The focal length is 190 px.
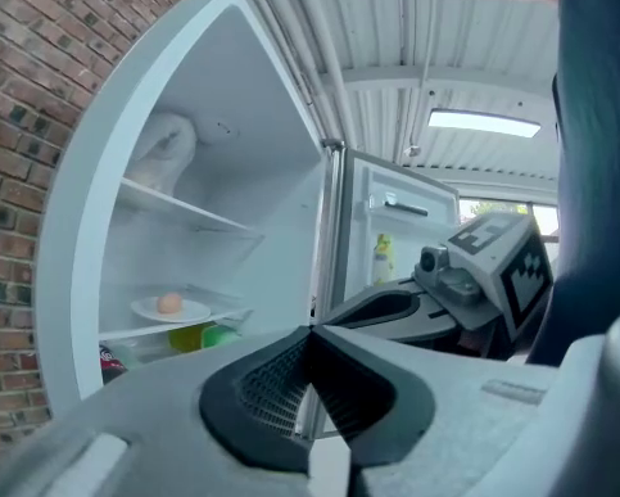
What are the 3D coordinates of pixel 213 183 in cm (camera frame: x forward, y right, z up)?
(60.4, -33.1, 22.0)

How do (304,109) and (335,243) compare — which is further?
(335,243)

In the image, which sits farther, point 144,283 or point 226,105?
point 144,283

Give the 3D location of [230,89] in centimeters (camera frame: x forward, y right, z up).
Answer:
(26.5, -14.4, 27.7)

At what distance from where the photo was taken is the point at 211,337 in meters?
0.44

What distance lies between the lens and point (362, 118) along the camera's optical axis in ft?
6.39

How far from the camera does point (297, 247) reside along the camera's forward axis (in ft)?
1.64

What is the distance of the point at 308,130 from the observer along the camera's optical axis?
38.7 centimetres

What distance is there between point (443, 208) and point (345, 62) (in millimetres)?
1679

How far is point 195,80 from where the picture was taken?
0.23m

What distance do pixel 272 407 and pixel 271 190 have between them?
526 mm

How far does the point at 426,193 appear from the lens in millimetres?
546

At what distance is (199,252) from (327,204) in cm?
43.9

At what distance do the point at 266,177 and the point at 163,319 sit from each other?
44.1 centimetres

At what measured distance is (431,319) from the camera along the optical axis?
0.379 feet

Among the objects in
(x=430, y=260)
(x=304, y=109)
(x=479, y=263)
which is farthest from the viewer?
(x=304, y=109)

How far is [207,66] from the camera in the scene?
212 mm

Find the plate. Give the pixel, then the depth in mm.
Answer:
(179,317), 305 mm
